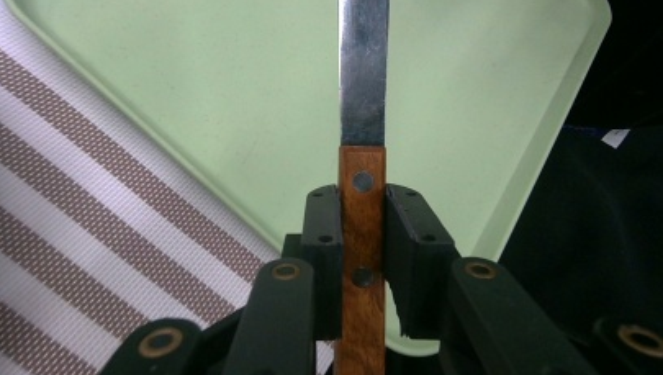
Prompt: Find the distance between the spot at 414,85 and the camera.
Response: 23.3 cm

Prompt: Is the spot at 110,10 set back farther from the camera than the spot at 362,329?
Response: Yes

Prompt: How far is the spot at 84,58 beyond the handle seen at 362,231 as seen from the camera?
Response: 6.8 cm

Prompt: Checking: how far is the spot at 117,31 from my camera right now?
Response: 17.3 cm

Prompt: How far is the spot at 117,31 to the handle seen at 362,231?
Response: 16.3 cm

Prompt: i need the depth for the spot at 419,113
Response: 22.7 cm

